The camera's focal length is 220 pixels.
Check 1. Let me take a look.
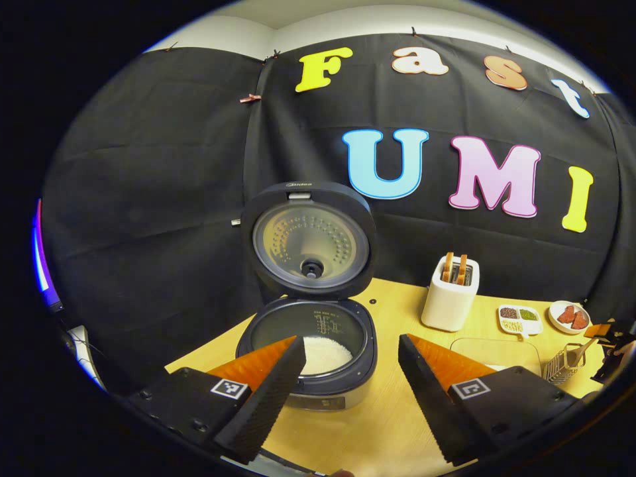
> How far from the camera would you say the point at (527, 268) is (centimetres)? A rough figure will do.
49 cm.
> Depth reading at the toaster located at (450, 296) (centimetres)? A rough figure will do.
41 cm.
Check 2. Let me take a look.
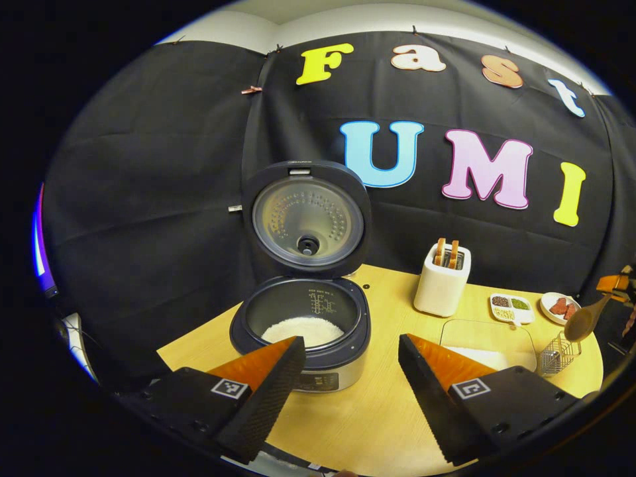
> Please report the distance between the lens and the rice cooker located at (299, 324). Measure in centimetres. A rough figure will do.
42 cm.
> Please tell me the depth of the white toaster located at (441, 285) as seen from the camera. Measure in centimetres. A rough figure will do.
44 cm.
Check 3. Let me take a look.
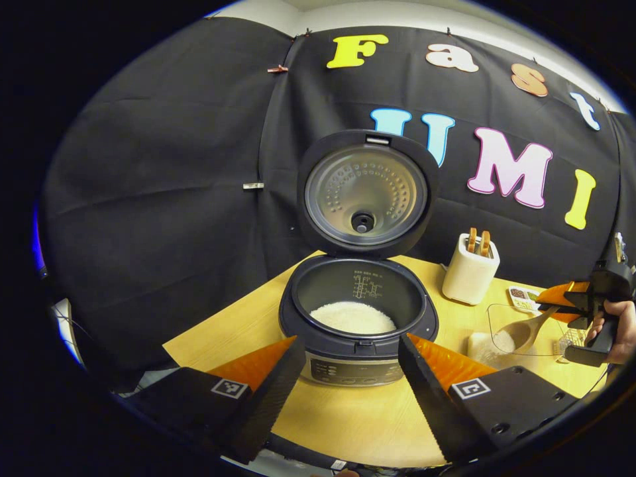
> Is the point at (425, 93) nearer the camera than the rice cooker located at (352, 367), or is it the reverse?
The rice cooker located at (352, 367).
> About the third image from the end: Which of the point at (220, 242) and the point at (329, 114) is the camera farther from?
The point at (220, 242).
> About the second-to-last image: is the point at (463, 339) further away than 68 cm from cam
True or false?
False.
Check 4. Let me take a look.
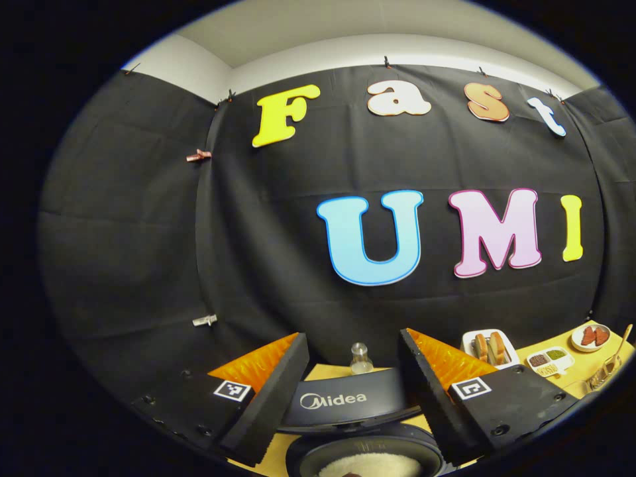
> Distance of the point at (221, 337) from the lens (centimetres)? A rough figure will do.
72 cm.
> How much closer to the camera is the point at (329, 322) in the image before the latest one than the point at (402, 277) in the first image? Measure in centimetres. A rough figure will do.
42 cm.
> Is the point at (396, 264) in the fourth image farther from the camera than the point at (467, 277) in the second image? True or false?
True.
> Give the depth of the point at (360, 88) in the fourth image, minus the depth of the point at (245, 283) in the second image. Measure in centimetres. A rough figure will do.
-49 cm.
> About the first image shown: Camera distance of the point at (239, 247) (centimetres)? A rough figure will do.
104 cm.
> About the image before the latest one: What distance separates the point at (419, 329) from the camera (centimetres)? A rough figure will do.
22 cm.
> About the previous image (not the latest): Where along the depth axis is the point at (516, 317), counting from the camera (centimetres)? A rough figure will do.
33 cm.
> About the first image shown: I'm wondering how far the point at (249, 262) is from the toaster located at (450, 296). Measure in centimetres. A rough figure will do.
97 cm.
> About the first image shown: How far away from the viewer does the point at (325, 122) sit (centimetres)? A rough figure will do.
78 cm.
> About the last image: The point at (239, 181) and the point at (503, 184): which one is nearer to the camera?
The point at (503, 184).
